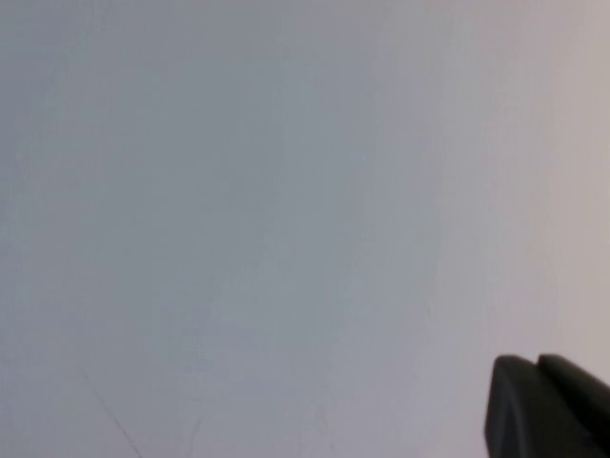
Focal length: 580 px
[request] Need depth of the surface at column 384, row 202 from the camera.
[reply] About 58.5 centimetres from the camera.
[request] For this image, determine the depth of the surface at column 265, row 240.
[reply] It's about 58.0 centimetres away.
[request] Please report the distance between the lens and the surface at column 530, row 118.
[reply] The surface at column 530, row 118 sits about 58.7 centimetres away.
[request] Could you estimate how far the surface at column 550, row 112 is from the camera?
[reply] 58.8 centimetres, roughly.
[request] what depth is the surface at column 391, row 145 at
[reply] It's 58.1 centimetres away.
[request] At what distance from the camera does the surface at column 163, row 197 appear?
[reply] Depth: 57.0 centimetres.
